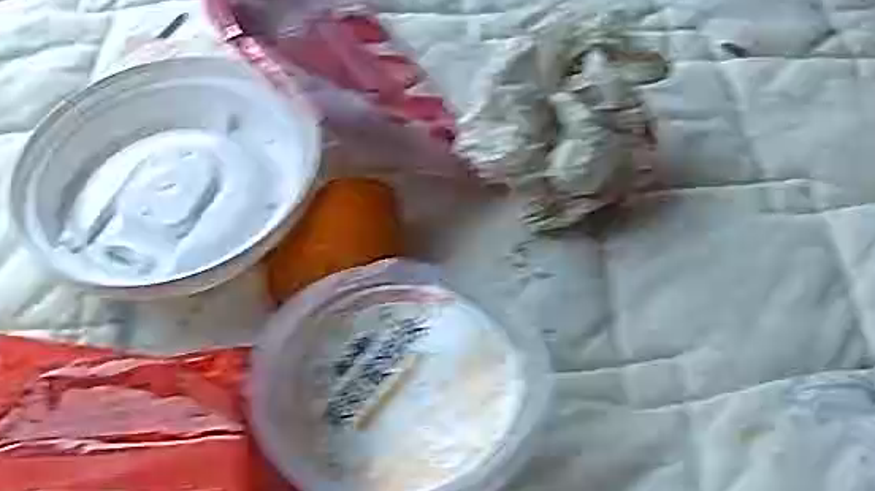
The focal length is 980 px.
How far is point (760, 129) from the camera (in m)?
0.338
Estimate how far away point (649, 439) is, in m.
0.258
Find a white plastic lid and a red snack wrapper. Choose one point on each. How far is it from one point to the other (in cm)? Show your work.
White plastic lid: pixel (395, 396), depth ≈ 23.5 cm
Red snack wrapper: pixel (298, 18), depth ≈ 31.0 cm
Gap across the image ≈ 11.8 cm
Depth gap = 31.0 - 23.5 = 7.5 cm
Distance = sqrt(gap across the image^2 + depth gap^2) = sqrt(11.8^2 + 7.5^2) = 14.0 cm
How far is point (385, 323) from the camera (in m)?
0.240
